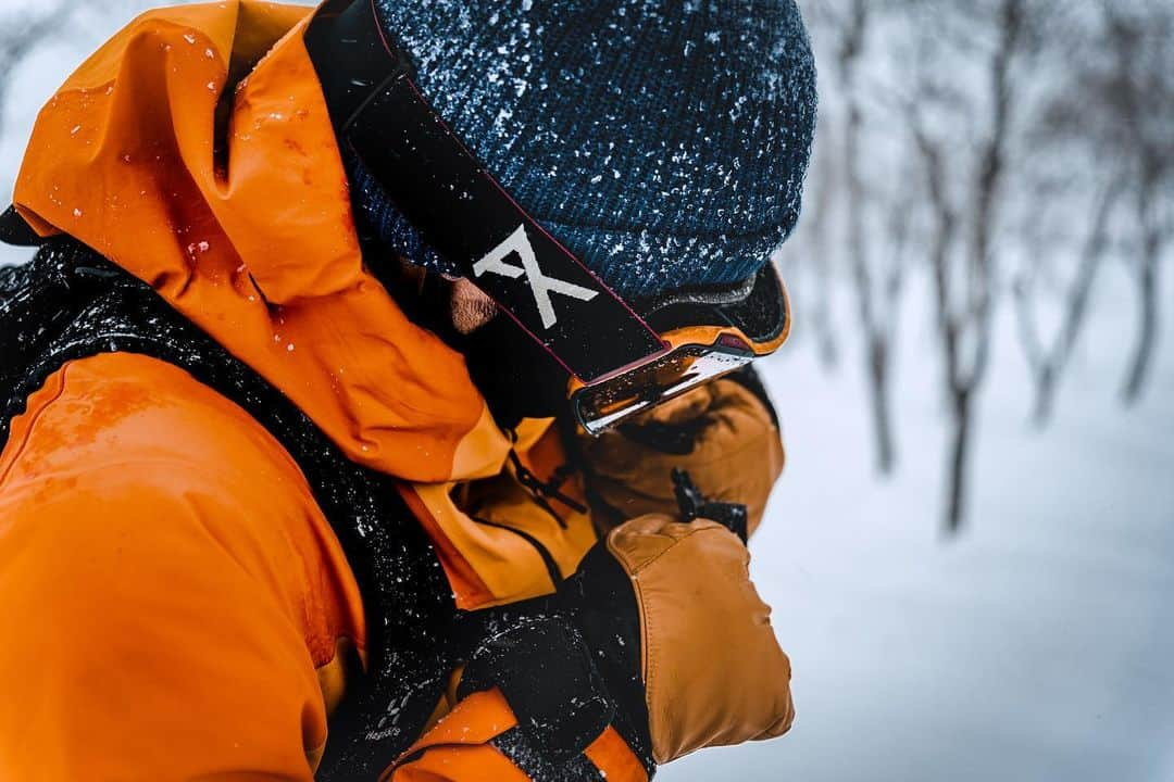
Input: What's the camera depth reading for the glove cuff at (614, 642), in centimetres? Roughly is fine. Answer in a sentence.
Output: From the viewpoint of this photo, the glove cuff at (614, 642) is 58 centimeters away.
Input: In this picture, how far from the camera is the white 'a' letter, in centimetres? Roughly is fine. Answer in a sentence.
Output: From the viewpoint of this photo, the white 'a' letter is 56 centimeters away.
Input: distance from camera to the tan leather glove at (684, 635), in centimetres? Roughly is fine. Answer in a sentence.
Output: The range from the camera to the tan leather glove at (684, 635) is 60 centimeters.
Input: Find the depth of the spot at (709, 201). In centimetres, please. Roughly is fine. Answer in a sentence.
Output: The spot at (709, 201) has a depth from the camera of 57 centimeters.
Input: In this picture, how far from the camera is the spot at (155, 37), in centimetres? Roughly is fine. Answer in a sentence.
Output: The camera is separated from the spot at (155, 37) by 53 centimeters.
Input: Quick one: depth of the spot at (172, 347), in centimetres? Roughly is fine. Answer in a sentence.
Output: From where the picture was taken, the spot at (172, 347) is about 49 centimeters away.
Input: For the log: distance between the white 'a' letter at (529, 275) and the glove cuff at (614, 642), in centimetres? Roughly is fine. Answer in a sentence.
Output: distance from the white 'a' letter at (529, 275) to the glove cuff at (614, 642) is roughly 21 centimeters
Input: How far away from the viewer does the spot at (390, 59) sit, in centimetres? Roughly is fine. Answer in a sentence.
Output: Measured from the camera, the spot at (390, 59) is 54 centimeters away.
